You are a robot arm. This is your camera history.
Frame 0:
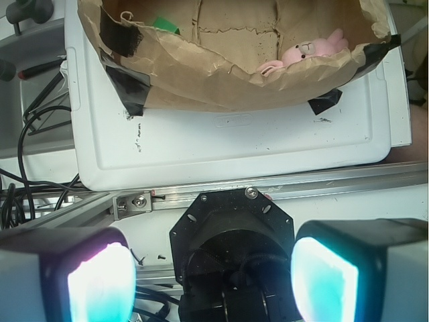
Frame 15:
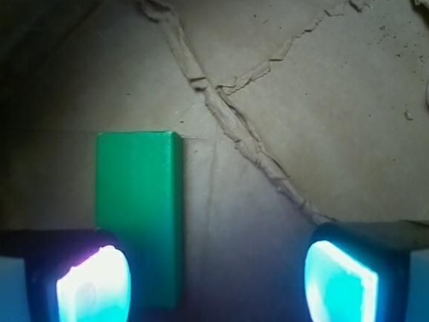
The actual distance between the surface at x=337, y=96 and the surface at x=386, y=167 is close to 3.0 centimetres.
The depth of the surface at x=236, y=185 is 8.4 centimetres.
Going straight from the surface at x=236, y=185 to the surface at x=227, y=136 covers 1.7 centimetres.
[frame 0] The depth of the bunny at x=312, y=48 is 21.3 centimetres.
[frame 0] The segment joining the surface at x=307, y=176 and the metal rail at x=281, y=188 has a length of 3.3 centimetres.
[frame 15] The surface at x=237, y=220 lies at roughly 8.3 centimetres from the camera.
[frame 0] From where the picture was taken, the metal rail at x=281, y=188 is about 25.1 centimetres away.
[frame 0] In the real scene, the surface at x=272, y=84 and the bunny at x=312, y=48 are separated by 11.4 centimetres, point to point.
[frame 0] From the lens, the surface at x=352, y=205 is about 25.4 centimetres away.
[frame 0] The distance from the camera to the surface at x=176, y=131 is 25.7 centimetres.
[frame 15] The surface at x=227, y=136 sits 8.6 centimetres from the camera.
